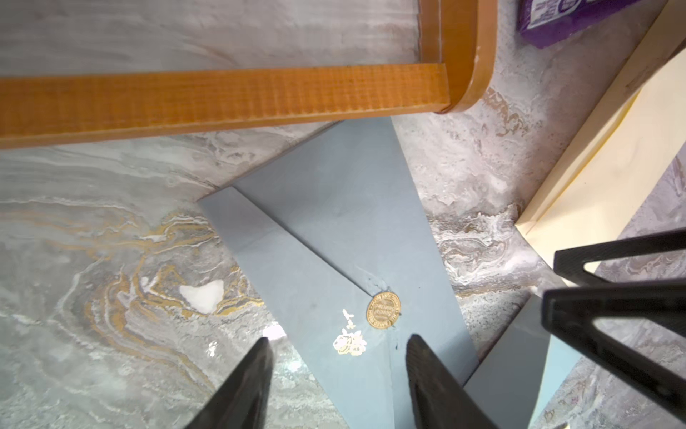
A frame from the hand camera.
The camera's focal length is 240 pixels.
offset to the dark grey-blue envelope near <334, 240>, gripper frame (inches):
0 left; 0 up; 2 forward
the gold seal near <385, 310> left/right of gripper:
right
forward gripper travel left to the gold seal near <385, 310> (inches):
2
